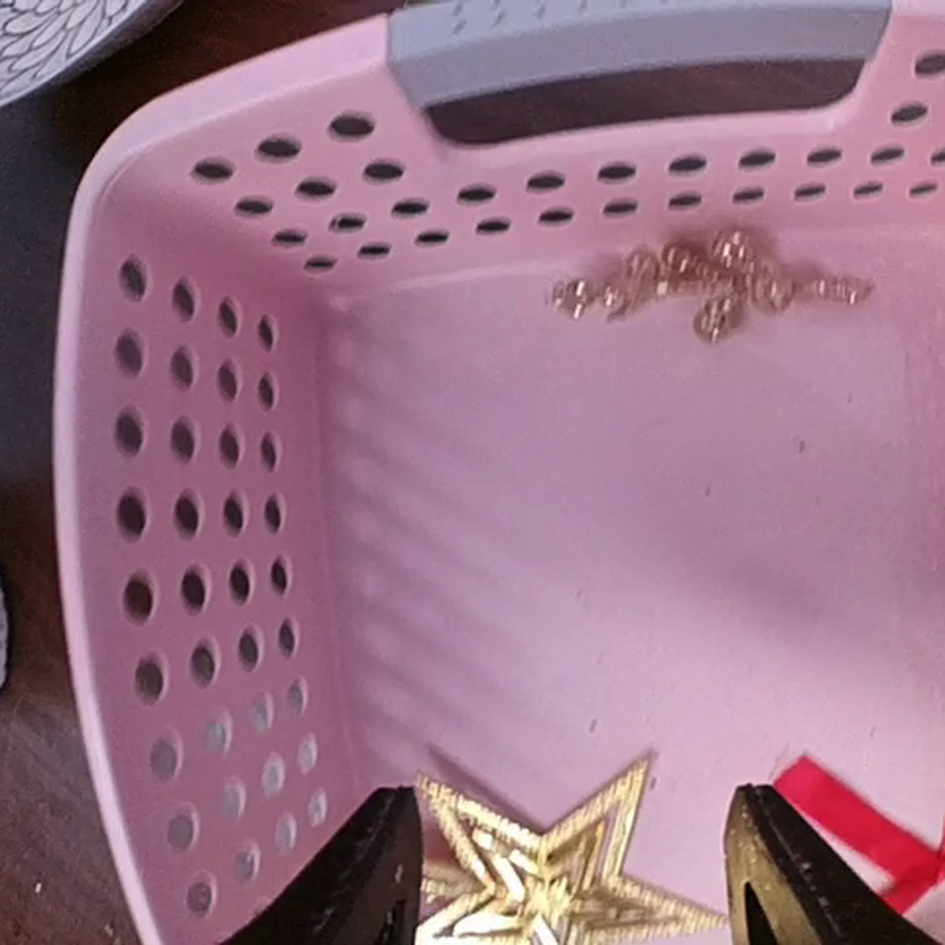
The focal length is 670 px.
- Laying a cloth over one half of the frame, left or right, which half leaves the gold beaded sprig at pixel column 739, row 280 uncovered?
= left
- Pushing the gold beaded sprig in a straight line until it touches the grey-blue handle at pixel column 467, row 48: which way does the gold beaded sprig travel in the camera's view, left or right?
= left
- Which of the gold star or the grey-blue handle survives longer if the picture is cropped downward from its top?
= the gold star
